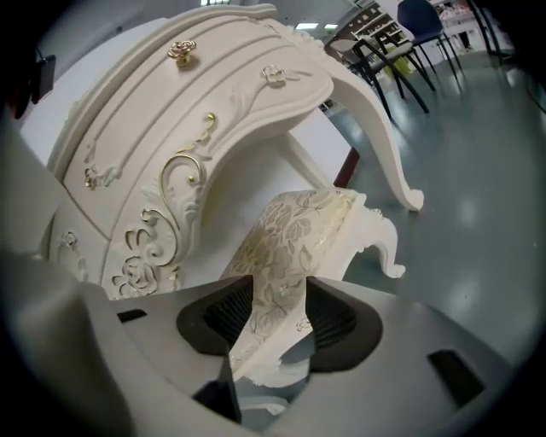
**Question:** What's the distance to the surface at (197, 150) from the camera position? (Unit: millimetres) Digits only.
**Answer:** 103

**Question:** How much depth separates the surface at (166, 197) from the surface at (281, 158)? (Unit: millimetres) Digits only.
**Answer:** 427

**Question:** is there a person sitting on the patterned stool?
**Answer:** No, the stool is empty.

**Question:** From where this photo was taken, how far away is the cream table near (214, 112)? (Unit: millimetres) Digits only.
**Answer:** 101

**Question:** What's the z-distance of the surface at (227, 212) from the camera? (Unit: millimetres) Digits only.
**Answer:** 459

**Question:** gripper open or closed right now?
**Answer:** It's open, with a gap between the two black fingertips.

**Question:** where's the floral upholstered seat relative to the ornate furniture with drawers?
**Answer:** next to it, partly underneath

